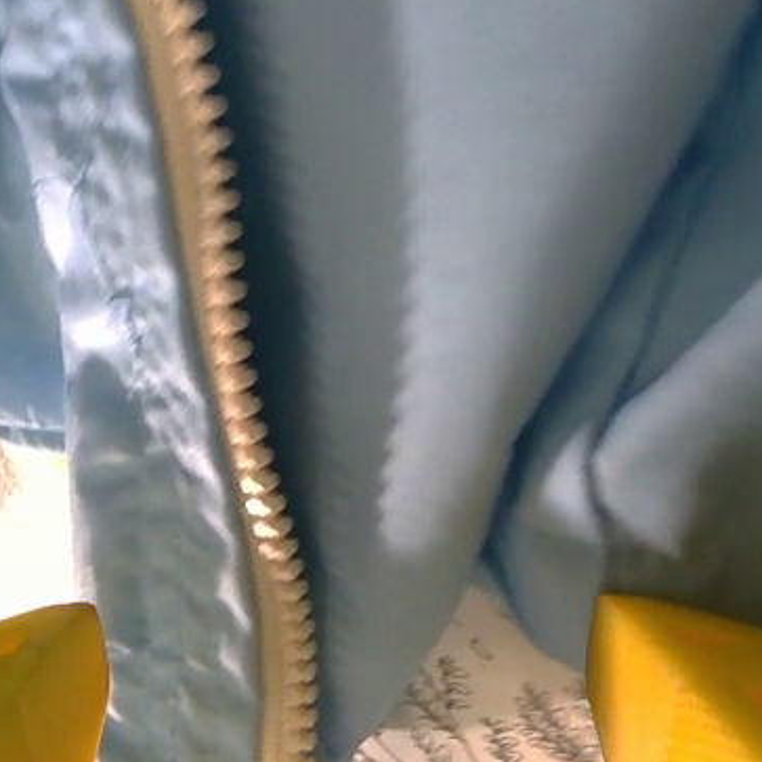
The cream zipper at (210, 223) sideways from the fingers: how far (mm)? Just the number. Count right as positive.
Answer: -15
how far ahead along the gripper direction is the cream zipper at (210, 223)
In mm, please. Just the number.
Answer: 20
